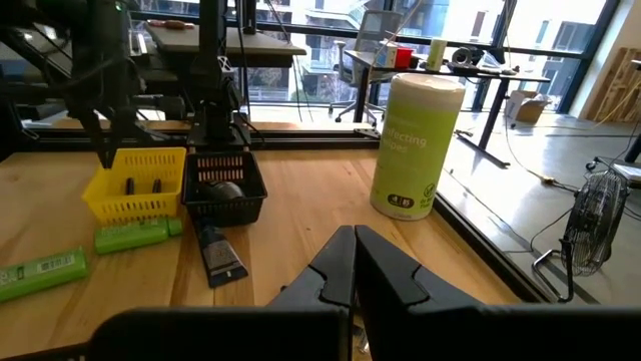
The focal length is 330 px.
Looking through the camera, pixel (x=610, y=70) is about 412 centimetres away.
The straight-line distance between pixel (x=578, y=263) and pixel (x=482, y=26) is 298 centimetres.
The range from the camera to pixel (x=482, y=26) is 360 centimetres.
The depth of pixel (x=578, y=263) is 157 centimetres.
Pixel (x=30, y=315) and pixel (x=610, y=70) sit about 569 centimetres from each other.
